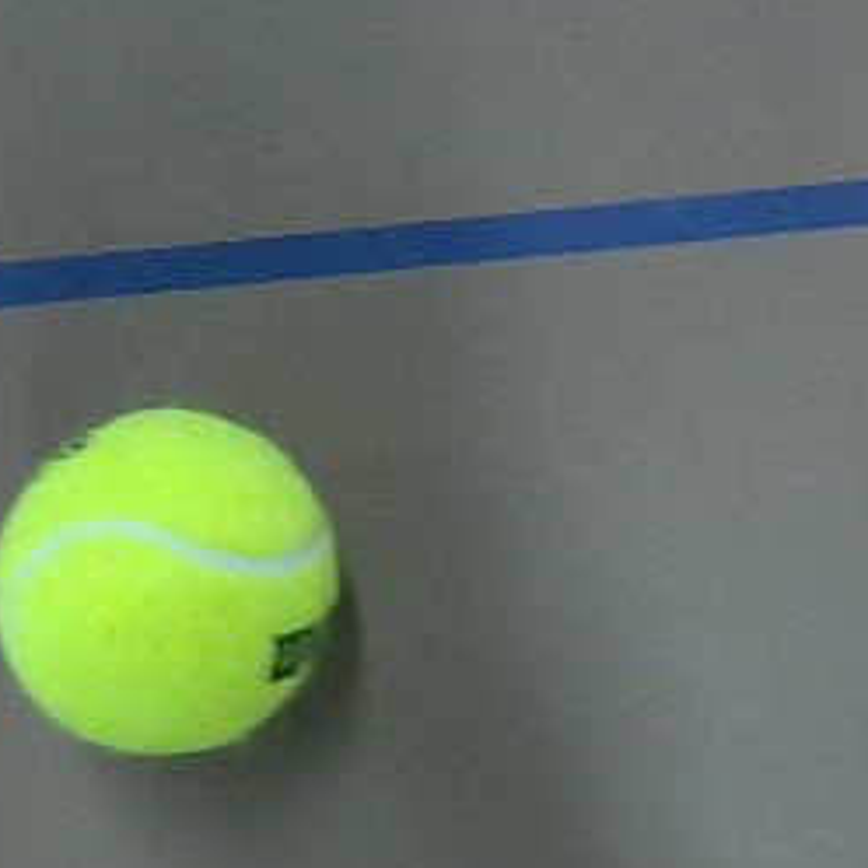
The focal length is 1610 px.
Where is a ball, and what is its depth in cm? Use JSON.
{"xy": [162, 568], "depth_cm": 30.1}
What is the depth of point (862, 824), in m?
0.36
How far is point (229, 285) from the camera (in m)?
0.36
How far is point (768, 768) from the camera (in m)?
0.36
